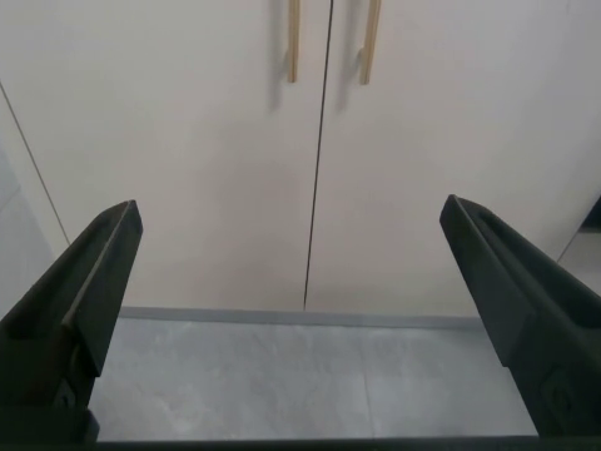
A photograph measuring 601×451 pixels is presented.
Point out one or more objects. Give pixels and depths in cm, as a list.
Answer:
- closed double cabinet doors (316, 149): 54.6 cm

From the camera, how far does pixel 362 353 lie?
84.0 centimetres

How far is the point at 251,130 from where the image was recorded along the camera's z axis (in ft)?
1.722

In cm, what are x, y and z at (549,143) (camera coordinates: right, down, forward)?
(31.9, -10.6, 54.7)

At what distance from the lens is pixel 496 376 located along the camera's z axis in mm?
826

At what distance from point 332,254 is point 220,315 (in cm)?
31.2

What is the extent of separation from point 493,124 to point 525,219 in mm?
182

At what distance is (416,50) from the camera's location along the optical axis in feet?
1.530

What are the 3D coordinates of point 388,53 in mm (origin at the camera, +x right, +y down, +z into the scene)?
(99, -195, 467)

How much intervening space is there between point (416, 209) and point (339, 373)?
38.2 cm

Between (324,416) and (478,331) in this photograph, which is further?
(478,331)

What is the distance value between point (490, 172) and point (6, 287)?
0.706 metres

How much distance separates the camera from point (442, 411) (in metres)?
0.766

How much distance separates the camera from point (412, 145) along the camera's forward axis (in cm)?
54.5

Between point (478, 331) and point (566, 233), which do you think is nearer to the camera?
point (566, 233)

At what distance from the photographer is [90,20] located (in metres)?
0.431

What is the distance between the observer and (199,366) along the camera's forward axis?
0.792 meters

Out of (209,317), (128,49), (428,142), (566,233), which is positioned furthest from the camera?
(209,317)
